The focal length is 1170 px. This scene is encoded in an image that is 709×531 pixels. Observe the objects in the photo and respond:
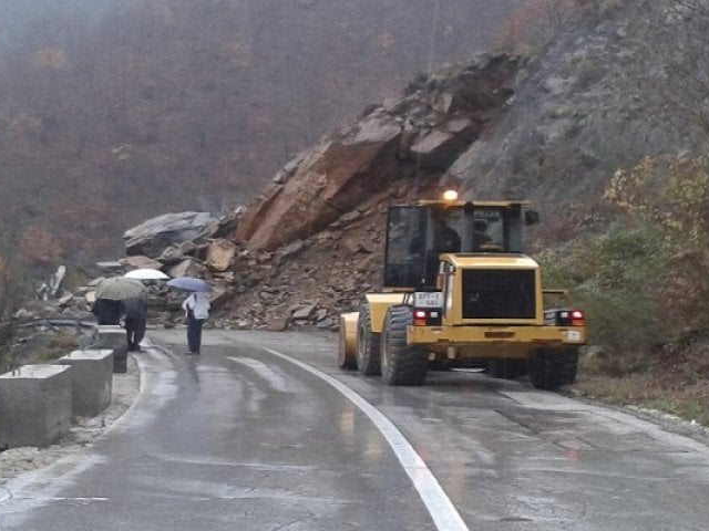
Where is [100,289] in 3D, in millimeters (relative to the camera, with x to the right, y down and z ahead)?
(-5410, 507, 24896)

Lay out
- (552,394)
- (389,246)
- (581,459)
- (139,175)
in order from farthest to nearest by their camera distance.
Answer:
(139,175) > (389,246) > (552,394) > (581,459)

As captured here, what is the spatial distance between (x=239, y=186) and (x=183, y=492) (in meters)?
67.5

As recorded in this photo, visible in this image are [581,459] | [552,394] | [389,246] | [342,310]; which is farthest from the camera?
[342,310]

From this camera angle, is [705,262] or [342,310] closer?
[705,262]

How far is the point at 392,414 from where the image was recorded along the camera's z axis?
14157mm

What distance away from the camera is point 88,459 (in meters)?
10.5

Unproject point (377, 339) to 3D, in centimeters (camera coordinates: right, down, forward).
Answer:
(38, 124, 1972)

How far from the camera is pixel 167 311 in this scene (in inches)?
1558

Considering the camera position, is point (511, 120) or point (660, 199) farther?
point (511, 120)

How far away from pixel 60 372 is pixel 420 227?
9.03 m

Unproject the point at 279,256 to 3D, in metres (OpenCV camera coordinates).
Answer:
(-2.58, -0.33, 40.43)

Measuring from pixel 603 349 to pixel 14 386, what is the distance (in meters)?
10.8

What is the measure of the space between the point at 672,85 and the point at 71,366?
11.3 metres

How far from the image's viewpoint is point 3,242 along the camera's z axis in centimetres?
2744

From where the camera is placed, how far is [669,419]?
1352 cm

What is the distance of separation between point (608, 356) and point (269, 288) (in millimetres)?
21745

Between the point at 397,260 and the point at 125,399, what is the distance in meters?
6.47

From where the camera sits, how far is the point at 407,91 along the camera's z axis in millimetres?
43254

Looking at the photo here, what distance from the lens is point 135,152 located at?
79659 millimetres

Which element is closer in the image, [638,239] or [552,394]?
[552,394]

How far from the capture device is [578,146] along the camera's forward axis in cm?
3373

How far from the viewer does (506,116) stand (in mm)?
39385
